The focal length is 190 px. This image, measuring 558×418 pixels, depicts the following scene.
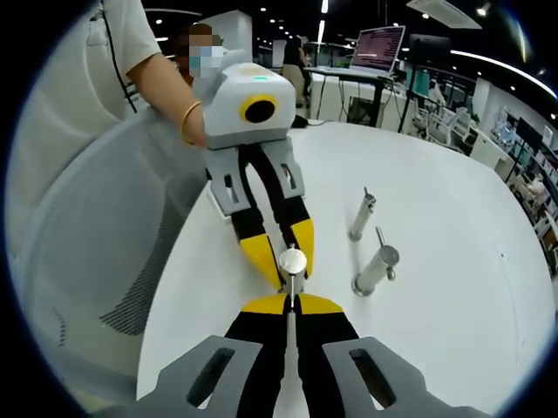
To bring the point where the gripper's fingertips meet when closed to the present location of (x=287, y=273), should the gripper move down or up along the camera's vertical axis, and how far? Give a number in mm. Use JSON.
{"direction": "up", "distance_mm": 21}

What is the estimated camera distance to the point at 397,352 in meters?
0.117

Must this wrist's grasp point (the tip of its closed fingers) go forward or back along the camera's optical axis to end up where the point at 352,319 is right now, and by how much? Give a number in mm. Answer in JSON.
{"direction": "forward", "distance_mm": 22}

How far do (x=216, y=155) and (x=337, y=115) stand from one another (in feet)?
6.670

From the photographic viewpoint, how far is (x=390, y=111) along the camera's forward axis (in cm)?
155.4

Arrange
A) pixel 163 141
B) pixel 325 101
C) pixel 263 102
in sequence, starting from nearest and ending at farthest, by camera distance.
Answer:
pixel 263 102
pixel 163 141
pixel 325 101

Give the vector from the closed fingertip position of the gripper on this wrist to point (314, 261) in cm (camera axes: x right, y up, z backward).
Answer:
(2.5, 0.9, -6.8)

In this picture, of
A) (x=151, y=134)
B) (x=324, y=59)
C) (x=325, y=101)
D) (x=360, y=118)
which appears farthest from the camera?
(x=324, y=59)

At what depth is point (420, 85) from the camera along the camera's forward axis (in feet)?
3.496

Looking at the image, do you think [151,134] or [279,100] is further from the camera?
[151,134]

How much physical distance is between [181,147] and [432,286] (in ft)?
1.427

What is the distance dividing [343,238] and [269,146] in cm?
13.5

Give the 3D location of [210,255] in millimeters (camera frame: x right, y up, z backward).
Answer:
(-88, -49, -195)

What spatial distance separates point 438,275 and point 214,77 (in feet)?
1.030

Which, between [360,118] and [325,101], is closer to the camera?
[325,101]

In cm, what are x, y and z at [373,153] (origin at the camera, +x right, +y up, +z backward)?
(19.4, 13.4, -37.1)

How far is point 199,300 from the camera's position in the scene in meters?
0.157

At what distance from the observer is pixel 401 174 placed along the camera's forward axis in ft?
1.049

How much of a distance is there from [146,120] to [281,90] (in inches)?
9.65

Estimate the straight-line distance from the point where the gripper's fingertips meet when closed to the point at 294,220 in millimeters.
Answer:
61

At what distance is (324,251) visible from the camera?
0.203 metres

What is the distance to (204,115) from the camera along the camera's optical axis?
118 millimetres

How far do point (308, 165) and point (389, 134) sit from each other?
1.163 feet

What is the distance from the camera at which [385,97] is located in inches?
58.43

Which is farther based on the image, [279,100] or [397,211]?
[397,211]

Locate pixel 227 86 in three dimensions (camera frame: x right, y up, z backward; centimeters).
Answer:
(-3.9, 8.3, -9.6)

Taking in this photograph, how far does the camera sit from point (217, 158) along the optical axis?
14.2cm
